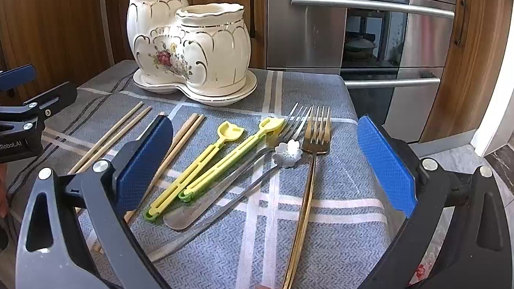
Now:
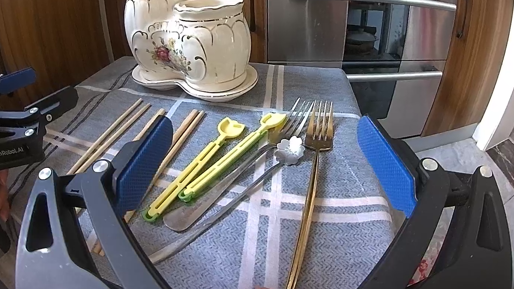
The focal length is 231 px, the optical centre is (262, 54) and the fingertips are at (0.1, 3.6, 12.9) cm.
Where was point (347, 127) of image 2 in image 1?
[344, 132]
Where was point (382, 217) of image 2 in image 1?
[377, 219]
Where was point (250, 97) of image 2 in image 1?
[249, 102]
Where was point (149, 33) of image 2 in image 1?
[151, 38]
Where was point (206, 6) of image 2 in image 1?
[207, 12]
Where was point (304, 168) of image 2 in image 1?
[302, 171]
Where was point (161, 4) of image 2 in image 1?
[164, 9]
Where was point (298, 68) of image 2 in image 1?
[297, 74]
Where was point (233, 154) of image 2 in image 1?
[232, 156]
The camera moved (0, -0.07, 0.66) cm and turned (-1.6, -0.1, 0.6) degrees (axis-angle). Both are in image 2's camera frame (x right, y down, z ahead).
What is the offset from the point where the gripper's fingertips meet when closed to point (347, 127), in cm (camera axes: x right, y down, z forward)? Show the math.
Same point in image 1: (344, 132)
Lens distortion: small
With the camera's turn undone = (344, 132) rotated by (1.6, 0.1, -0.6) degrees = (344, 124)
Disparity in x = 344 - 347 = -3 px, too small to triangulate
Estimated depth ≈ 22.2 cm
Right of the camera ≈ 8.9 cm
Down from the camera ≈ 7.7 cm
From the fingertips = (right, down, depth) - fingertips = (8.9, 7.7, 22.2) - (0.1, 3.6, 12.9) = (8.8, 4.1, 9.3) cm
If I closed now, would that point be between the fingertips? no
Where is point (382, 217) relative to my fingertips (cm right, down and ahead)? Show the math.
Same point in image 1: (377, 219)
Lens distortion: too large to triangulate
Estimated depth ≈ 11.8 cm
Right of the camera ≈ 8.7 cm
Down from the camera ≈ 11.8 cm
From the fingertips = (right, down, depth) - fingertips = (8.7, 11.8, 11.8) - (0.1, 3.6, 12.9) = (8.6, 8.2, -1.1) cm
If I closed now, would that point be between the fingertips? no
